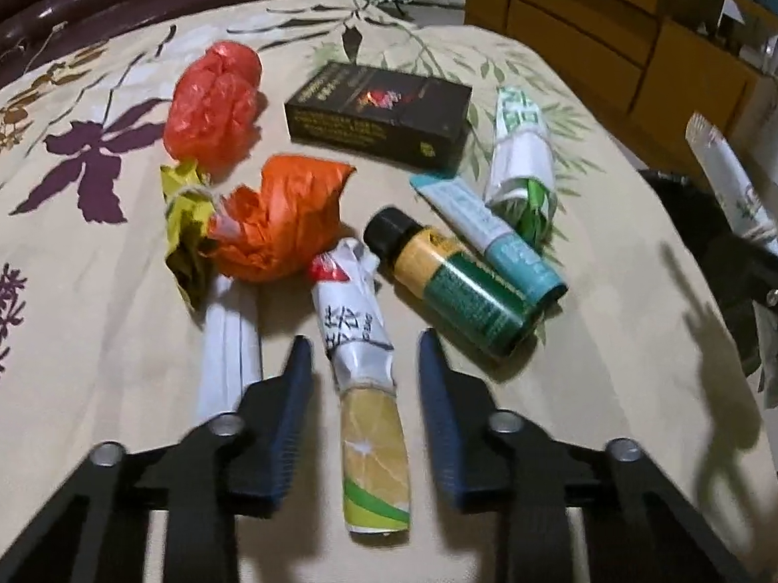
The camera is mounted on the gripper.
**What depth would a depth sensor at the camera report for the teal tube at pixel <492, 232>? No need to be exact. Answer in a sentence.**
The teal tube at pixel <492, 232> appears at a camera distance of 0.16 meters.

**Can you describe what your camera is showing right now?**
Dark gripper fingers reach over a cream cloth with a plant pattern, where wrapped bundles, a small bottle, a tube and a dark box are laid out.

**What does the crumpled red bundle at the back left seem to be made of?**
It seems to be made of thin crinkled plastic, like a bag.

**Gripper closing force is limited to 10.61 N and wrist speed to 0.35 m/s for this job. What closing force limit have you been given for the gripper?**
10.61 N

**How far from the camera would you say the red bag at pixel <216, 109> is? No need to be exact. Answer in a sentence.**
The red bag at pixel <216, 109> lies at roughly 0.18 meters from the camera.

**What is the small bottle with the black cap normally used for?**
Holding a liquid or small contents

**Measure the yellow wrapper at pixel <186, 225> to the item at pixel <226, 358>, straight line. No need to be exact. Answer in a sentence.**
The real-world distance between the yellow wrapper at pixel <186, 225> and the item at pixel <226, 358> is approximately 0.05 meters.

